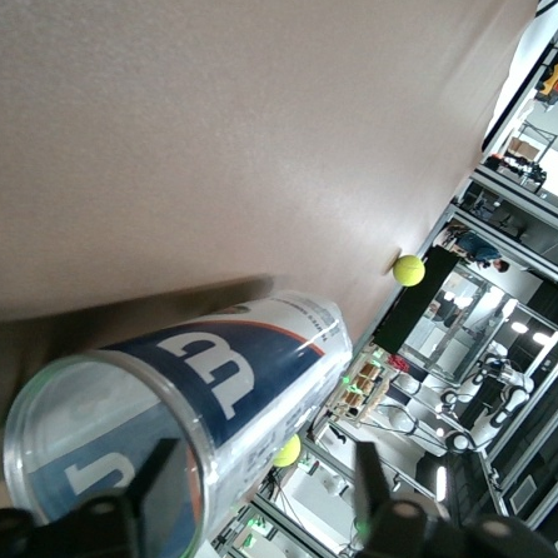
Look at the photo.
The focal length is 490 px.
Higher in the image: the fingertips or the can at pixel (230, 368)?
the can at pixel (230, 368)

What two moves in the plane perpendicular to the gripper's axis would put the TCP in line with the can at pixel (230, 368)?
left by 0.014 metres / up by 0.036 metres

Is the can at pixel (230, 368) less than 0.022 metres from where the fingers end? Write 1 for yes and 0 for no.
0

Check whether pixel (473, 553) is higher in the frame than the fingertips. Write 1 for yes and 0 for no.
0

